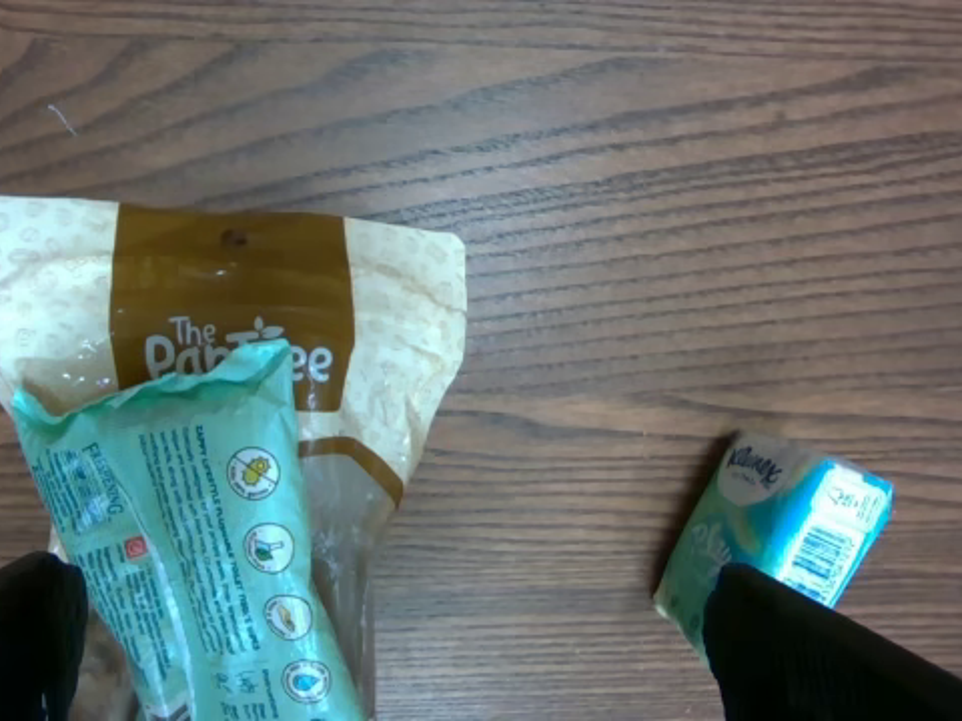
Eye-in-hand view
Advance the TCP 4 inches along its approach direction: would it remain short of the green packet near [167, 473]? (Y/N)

N.

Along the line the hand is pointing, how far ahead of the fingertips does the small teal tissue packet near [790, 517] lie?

That'd be 8.4 centimetres.

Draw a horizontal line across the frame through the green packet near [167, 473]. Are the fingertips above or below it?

The fingertips appear below the green packet near [167, 473] in the frame.

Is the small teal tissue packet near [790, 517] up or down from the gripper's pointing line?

It's down in the gripper's frame.

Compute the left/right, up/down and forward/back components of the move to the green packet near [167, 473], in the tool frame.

Shift 5.4 centimetres to the left, 2.3 centimetres down and 6.0 centimetres forward.

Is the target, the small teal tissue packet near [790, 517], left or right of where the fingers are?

Confirmed: right.

